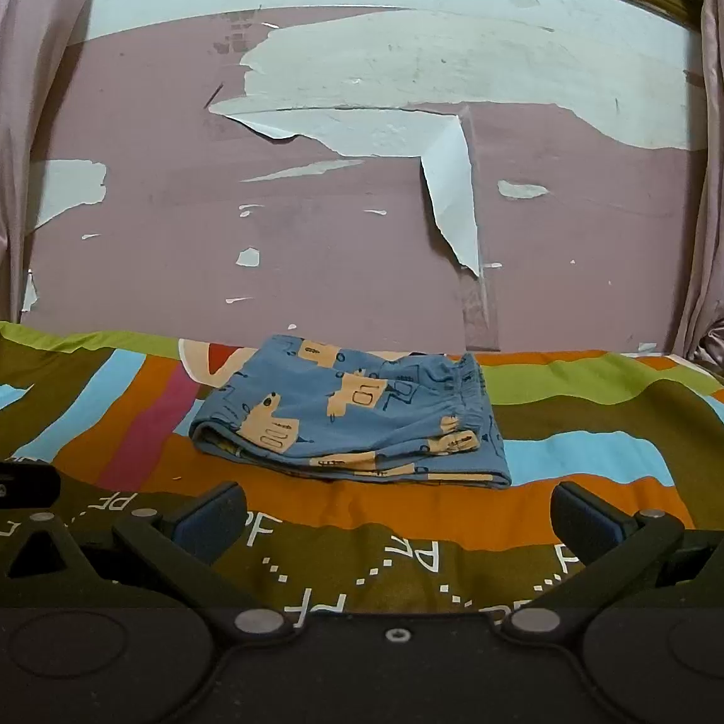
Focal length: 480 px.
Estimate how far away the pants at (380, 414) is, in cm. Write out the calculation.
True size ≈ 23.5 cm
Edges: (208, 397), (497, 426)
Apparent size = √((497 − 208)² + (426 − 397)²) = 290 px
Distance = focal length × true size ÷ apparent size = 480 × 23.5 ÷ 290 = 38.9 cm
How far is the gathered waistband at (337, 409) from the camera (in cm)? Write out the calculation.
True size ≈ 23.5 cm
Edges: (207, 397), (497, 425)
Apparent size = √((497 − 207)² + (425 − 397)²) = 291 px
Distance = focal length × true size ÷ apparent size = 480 × 23.5 ÷ 291 = 38.8 cm
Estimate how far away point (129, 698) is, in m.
0.036
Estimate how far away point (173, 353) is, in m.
0.472
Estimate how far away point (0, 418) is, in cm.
32.7
